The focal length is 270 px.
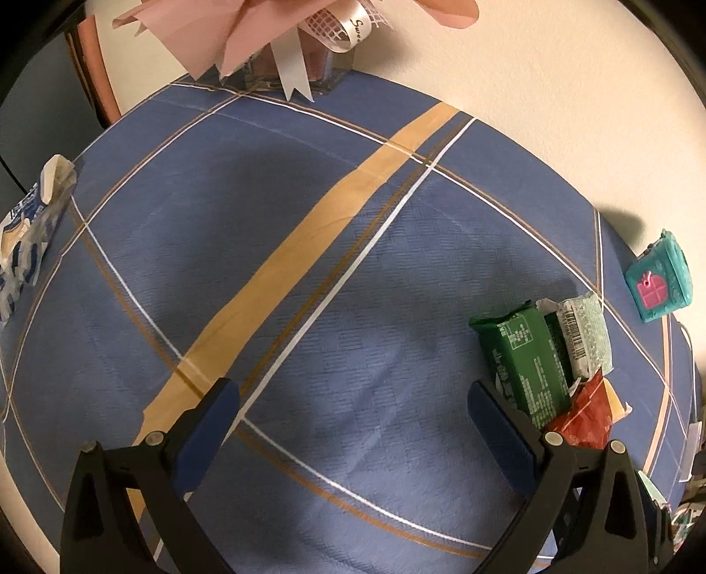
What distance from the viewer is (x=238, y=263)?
0.152 metres

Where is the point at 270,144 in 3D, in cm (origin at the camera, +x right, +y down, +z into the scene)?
(-6.8, -13.4, 19.3)

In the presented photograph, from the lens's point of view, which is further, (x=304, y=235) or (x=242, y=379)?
(x=304, y=235)

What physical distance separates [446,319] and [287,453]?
0.115 m

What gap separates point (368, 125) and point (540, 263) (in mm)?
193

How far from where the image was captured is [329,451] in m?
0.122

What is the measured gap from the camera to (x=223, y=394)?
9.1 cm

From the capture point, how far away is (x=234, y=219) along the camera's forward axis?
0.163m

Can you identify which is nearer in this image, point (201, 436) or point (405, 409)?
point (201, 436)

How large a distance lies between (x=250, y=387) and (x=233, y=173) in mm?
156

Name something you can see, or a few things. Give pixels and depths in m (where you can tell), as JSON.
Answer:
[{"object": "pale packet", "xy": [585, 338]}, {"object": "blue-and-white packet", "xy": [27, 239]}, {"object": "red packet", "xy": [585, 417]}, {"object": "green packet", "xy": [527, 362], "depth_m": 0.122}]

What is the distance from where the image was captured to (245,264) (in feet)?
0.500

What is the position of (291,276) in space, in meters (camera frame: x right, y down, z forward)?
(-0.034, -0.015, 0.152)

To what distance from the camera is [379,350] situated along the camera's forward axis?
0.142 m

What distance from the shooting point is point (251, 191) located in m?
0.173

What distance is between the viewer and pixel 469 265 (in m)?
0.166

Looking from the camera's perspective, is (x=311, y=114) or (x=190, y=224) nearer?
(x=190, y=224)

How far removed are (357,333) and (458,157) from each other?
0.613 feet
